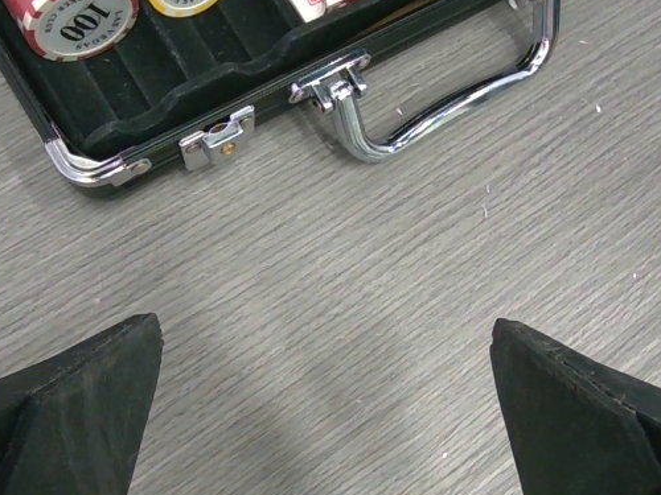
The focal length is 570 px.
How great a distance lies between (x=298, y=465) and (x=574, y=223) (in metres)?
0.15

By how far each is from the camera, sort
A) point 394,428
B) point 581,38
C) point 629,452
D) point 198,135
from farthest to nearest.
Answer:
1. point 581,38
2. point 394,428
3. point 198,135
4. point 629,452

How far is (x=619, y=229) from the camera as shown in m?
0.25

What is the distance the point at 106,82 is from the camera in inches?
8.42

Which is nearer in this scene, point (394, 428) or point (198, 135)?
point (198, 135)

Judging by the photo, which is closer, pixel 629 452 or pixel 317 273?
pixel 629 452

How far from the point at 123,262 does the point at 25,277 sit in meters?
0.03

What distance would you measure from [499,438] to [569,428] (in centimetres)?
13.1

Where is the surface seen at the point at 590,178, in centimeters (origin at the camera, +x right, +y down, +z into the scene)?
(11.5, -3.0, 25.2)

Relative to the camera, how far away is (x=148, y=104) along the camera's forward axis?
0.705 ft

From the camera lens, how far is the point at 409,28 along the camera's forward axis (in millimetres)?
219

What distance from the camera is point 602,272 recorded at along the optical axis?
0.24m

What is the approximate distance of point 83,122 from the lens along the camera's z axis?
0.20 metres

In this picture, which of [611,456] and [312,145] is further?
[312,145]

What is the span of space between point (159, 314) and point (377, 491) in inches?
4.09

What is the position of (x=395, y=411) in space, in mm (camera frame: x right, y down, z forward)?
(25, 63, 217)

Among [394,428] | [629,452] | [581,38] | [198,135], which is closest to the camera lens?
[629,452]

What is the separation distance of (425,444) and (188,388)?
91mm

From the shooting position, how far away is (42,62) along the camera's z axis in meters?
0.20

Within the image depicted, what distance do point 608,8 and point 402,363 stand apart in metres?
0.20

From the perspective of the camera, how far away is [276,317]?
0.22 m

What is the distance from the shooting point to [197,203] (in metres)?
0.22

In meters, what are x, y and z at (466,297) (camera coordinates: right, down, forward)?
(0.055, 0.020, 0.231)
